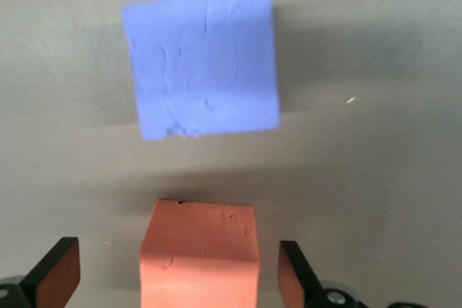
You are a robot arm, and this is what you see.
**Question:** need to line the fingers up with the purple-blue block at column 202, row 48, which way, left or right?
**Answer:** right

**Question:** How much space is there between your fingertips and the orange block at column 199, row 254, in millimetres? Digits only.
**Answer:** 11

